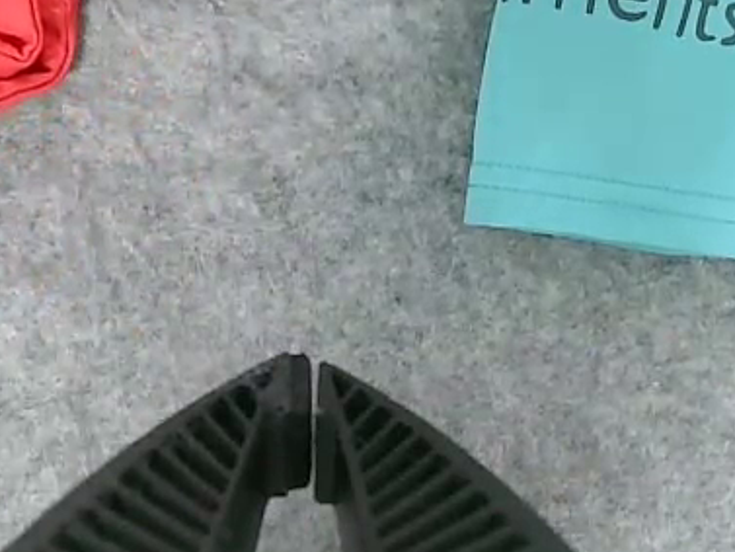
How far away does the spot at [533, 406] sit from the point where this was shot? About 10.9 inches.
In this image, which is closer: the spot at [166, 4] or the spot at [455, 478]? I'd say the spot at [455, 478].
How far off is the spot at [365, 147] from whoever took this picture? About 10.4 inches from the camera.
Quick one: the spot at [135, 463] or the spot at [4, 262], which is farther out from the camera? The spot at [4, 262], by depth.
